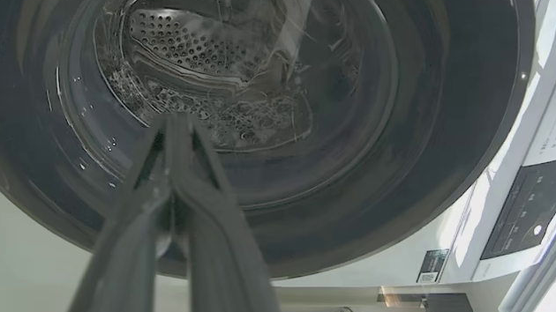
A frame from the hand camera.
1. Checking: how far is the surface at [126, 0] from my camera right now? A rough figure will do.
About 36 cm from the camera.
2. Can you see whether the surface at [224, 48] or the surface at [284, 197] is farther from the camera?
The surface at [284, 197], it's more distant.
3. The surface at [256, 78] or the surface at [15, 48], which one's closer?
The surface at [15, 48], it seems.
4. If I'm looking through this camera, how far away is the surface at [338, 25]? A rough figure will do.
The surface at [338, 25] sits about 40 cm away.
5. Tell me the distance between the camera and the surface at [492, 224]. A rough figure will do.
Maybe 57 cm.
